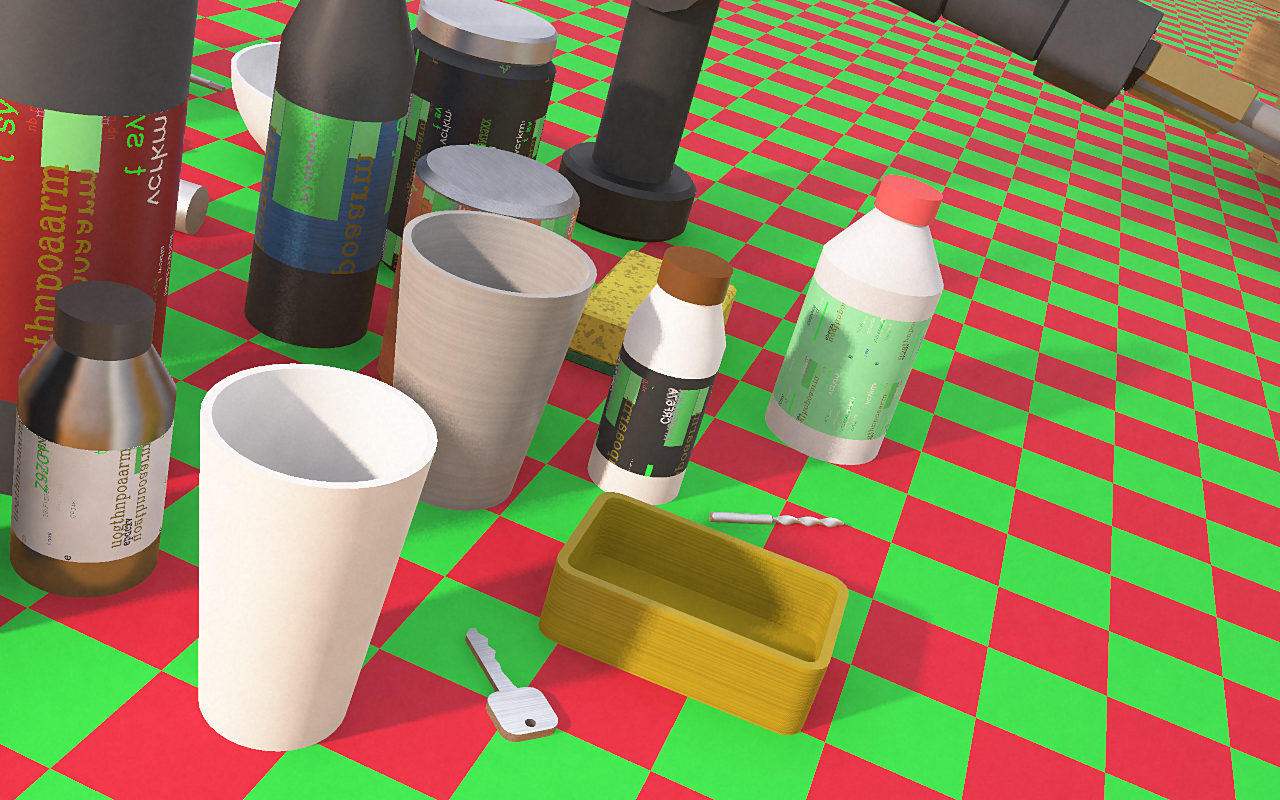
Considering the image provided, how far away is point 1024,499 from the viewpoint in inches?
27.68

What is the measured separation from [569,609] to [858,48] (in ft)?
4.086

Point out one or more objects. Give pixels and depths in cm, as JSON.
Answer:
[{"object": "key", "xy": [511, 701], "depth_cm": 46.5}]

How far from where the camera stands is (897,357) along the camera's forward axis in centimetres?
65.9

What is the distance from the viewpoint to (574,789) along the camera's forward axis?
0.441 m

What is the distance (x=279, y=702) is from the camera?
410 mm

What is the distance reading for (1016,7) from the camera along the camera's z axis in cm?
73.5

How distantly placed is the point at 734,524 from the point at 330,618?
25.1 centimetres

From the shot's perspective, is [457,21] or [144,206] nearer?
[144,206]

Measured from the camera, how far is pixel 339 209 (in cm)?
61.6

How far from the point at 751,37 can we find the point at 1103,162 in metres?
0.402

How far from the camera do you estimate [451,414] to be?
53.4cm

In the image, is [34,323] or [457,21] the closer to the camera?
[34,323]

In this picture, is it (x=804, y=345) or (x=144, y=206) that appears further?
(x=804, y=345)

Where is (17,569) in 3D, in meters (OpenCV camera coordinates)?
(-0.212, 0.058, 0.461)

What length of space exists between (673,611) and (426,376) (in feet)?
0.443

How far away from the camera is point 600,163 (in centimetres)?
87.8

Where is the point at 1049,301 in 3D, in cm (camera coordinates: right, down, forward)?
(29.8, -7.2, 98.6)
